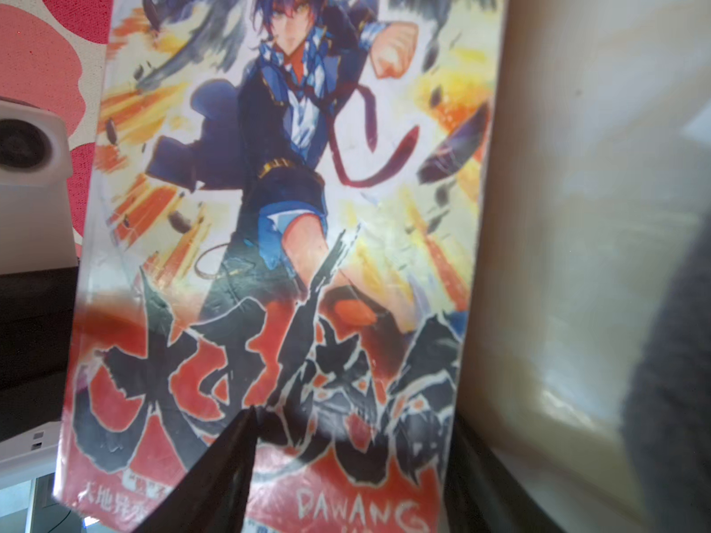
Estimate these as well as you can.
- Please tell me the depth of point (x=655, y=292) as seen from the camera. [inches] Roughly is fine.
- 2 inches, roughly.
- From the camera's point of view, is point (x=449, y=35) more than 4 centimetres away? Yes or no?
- yes
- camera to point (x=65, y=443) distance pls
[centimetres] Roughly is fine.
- Somewhere near 10 centimetres.
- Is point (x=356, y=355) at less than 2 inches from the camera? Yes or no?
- no
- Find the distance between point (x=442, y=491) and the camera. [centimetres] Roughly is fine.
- About 8 centimetres from the camera.
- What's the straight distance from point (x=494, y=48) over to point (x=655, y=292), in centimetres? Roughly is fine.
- About 6 centimetres.
